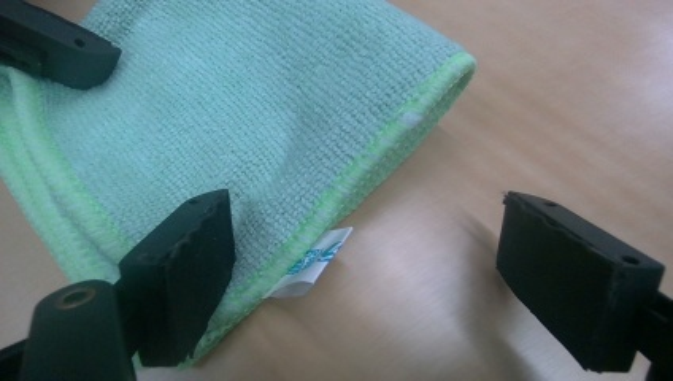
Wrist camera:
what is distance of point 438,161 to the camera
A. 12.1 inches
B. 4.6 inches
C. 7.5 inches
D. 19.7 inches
B
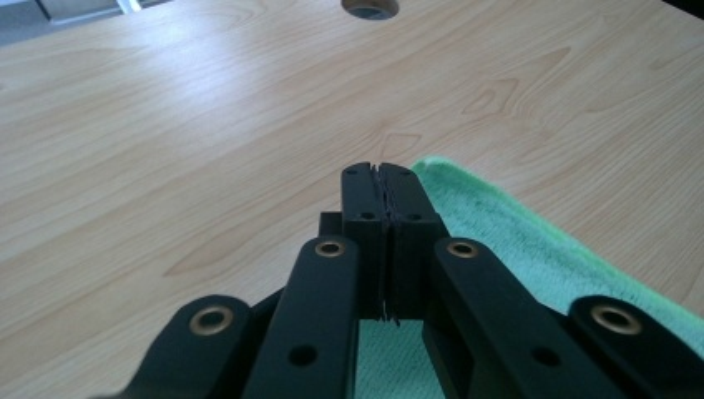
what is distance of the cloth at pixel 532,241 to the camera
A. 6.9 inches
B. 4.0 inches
A
